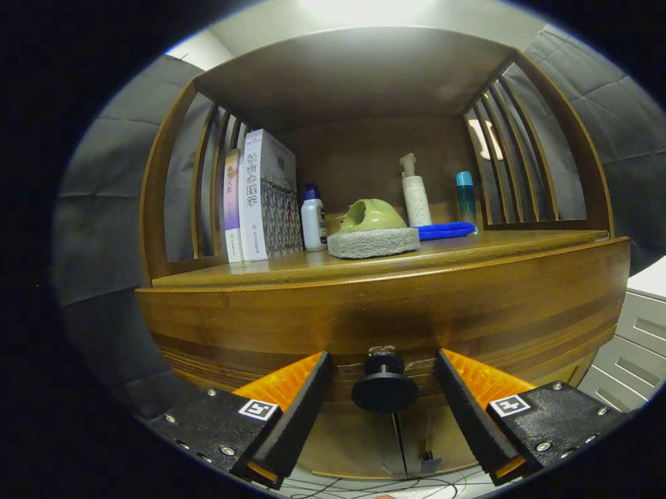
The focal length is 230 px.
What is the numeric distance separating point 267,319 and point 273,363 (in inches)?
1.81

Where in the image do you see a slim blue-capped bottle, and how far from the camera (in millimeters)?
[465,197], 375 millimeters

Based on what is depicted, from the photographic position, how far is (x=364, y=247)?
0.596 feet

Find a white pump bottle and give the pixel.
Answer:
(415, 194)

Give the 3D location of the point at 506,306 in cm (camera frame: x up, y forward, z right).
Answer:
(-4.8, 12.5, 12.3)

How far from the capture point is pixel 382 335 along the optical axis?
0.467 ft

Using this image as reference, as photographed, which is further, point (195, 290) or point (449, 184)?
point (449, 184)

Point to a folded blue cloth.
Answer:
(446, 230)

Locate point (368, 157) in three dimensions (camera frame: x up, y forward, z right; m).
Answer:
(0.249, 0.493, 0.073)

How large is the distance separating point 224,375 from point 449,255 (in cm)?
24.0

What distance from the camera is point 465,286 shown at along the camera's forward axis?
0.13 metres

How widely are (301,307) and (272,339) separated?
42mm

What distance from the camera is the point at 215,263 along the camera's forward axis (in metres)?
0.34

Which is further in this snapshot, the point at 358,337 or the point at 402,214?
the point at 402,214

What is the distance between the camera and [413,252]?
18.0 cm

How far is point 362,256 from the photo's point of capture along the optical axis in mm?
183

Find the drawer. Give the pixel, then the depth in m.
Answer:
(383, 326), 0.142 m

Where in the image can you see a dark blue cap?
(311, 191)

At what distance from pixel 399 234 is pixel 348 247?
1.75 inches

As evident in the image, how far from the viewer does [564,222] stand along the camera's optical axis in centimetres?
18.2

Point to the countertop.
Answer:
[484, 243]

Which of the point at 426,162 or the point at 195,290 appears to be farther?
the point at 426,162

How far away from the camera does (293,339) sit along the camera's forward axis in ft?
0.51
